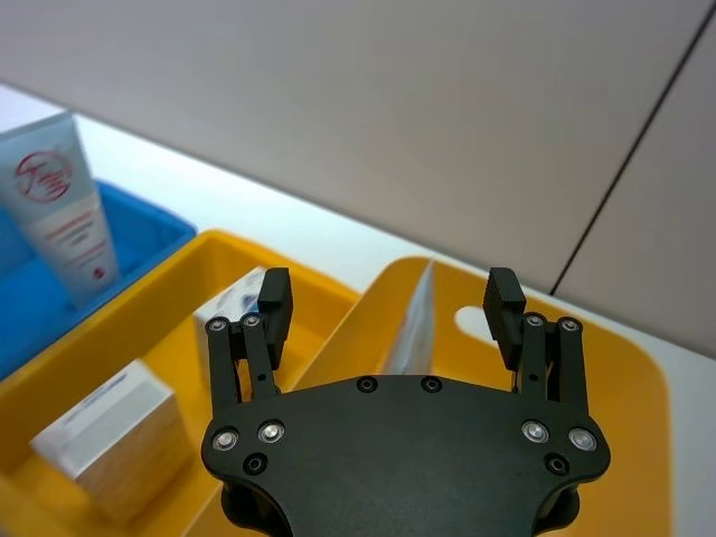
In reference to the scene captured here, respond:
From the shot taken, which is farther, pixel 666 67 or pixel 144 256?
pixel 144 256

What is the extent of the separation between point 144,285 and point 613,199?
39.8 cm

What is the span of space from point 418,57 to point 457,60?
0.035 m

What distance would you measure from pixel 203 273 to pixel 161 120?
0.955 ft

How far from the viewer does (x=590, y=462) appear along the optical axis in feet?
0.346

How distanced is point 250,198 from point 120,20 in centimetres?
25.0

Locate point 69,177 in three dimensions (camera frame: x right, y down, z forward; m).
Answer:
(-0.223, -0.069, 0.335)

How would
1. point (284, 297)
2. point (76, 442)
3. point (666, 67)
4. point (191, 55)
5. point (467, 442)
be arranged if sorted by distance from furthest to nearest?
point (191, 55) > point (666, 67) > point (76, 442) > point (284, 297) > point (467, 442)

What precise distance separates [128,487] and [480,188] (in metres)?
0.372

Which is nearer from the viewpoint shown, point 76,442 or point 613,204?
point 76,442

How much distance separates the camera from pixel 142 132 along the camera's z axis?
0.612 metres

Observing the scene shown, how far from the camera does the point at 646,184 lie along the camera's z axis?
353 millimetres

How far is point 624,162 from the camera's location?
0.352 metres

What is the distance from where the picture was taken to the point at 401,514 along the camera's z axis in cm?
9.3

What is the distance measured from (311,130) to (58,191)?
0.250 metres

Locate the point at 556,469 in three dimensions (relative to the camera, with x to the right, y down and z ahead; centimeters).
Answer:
(4.6, 4.8, 10.3)

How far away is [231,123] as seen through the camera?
0.527 metres

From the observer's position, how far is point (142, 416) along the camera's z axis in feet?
0.815

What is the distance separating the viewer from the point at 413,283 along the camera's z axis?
348 millimetres

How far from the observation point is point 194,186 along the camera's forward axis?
557mm

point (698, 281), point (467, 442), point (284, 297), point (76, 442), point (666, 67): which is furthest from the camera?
point (698, 281)

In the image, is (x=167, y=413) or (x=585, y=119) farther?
(x=585, y=119)

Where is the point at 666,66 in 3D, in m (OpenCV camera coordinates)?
(0.214, -0.140, 0.304)
